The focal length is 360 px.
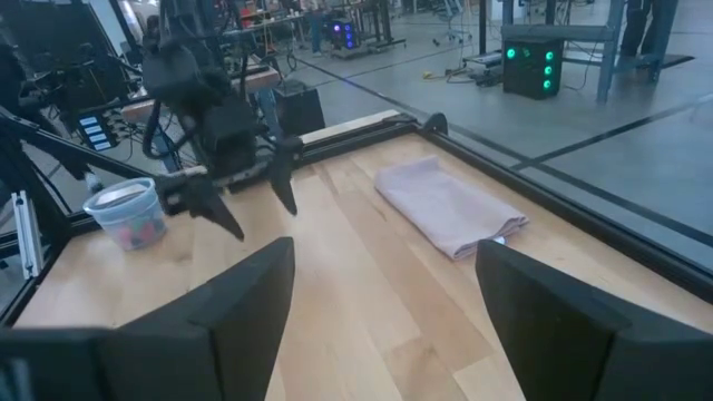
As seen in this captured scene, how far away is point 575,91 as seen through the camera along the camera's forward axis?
3192mm

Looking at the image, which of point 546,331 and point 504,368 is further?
point 504,368

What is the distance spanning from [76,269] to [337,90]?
4051 millimetres

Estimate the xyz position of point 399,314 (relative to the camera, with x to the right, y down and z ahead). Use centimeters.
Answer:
(4.6, 12.1, 37.5)

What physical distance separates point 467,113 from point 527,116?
20.09 inches

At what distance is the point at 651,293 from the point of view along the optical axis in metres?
0.340

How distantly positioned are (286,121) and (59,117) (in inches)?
50.57

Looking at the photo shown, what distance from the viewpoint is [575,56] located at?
328.7 centimetres

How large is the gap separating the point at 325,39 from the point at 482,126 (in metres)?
3.263

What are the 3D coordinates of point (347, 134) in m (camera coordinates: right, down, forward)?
(-0.018, -0.145, 0.822)

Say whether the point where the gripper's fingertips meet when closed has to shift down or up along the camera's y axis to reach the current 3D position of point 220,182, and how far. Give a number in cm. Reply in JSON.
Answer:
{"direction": "up", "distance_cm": 3.7}

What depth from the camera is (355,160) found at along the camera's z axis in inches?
28.59

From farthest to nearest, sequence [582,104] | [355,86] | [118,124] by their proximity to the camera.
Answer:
[355,86] > [582,104] > [118,124]

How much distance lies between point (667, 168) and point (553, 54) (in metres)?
1.509

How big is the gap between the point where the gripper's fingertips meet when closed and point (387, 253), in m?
0.360

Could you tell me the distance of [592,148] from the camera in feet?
7.514

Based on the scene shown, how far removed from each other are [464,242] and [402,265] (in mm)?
79

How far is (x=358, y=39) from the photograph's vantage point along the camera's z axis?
521.2 cm

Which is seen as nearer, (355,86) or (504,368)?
(504,368)

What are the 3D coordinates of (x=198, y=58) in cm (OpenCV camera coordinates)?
(-17.8, -15.9, 41.0)

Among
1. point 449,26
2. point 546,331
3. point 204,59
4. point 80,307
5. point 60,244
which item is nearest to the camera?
point 546,331

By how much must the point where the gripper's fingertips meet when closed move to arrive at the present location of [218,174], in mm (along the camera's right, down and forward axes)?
(-168, -46, 309)

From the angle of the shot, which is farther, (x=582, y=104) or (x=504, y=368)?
(x=582, y=104)

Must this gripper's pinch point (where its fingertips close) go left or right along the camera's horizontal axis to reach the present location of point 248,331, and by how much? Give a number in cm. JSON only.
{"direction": "left", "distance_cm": 3.2}

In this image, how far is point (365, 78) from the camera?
15.380ft

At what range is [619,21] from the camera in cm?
274.7

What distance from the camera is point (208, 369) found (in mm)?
56
